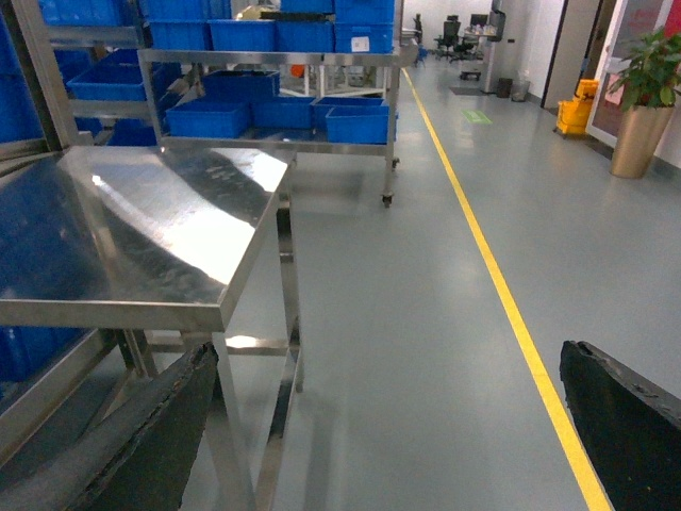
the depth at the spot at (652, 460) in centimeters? Around 7.6 cm
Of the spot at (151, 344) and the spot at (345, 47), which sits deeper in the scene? The spot at (345, 47)
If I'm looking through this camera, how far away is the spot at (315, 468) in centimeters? Around 118.0 cm
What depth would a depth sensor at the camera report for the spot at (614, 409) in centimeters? Around 8.4 cm
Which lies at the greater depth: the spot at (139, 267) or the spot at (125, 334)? The spot at (125, 334)
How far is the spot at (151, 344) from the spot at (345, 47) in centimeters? Around 199.0 cm
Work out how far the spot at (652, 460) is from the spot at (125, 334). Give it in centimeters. Around 146.4 cm
